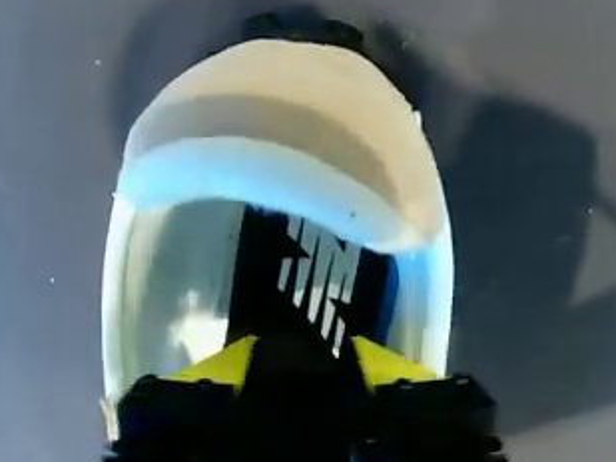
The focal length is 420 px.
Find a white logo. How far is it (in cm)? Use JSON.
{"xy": [323, 269], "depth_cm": 12.9}
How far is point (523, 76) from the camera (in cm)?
16.2
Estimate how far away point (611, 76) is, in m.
0.16
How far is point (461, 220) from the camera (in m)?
0.17
